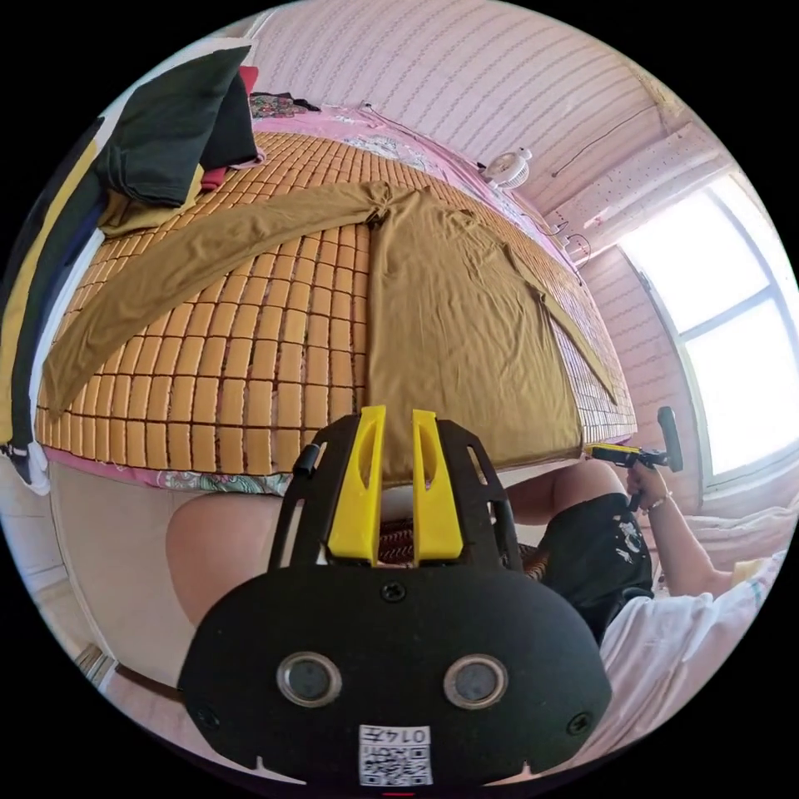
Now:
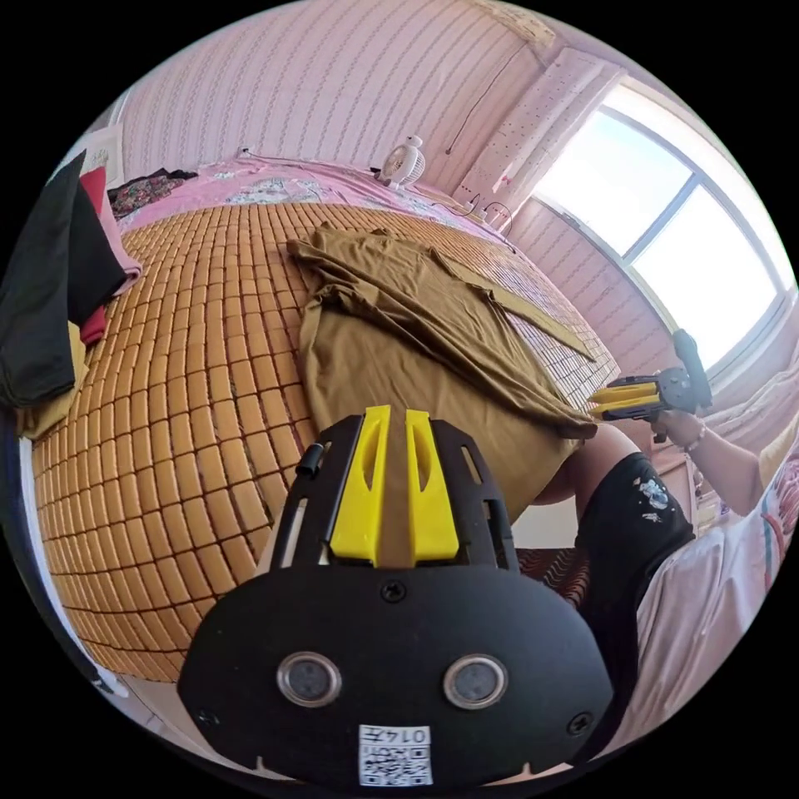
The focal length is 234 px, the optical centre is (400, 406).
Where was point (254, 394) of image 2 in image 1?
[332, 268]
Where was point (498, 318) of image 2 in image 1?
[542, 317]
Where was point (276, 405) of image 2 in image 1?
[346, 282]
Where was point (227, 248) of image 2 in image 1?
[340, 173]
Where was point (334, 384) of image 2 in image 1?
[395, 289]
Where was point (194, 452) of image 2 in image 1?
[269, 282]
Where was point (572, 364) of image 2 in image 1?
[594, 391]
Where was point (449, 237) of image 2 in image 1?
[526, 244]
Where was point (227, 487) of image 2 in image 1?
[284, 313]
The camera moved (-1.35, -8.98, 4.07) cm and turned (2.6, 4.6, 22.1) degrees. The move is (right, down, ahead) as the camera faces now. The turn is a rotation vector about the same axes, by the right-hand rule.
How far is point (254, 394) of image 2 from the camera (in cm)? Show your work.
Same point in image 1: (332, 268)
Lens distortion: too large to triangulate
Estimated depth ≈ 18.8 cm
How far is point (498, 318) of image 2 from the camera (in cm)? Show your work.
Same point in image 1: (542, 317)
Lens distortion: too large to triangulate
Estimated depth ≈ 40.8 cm
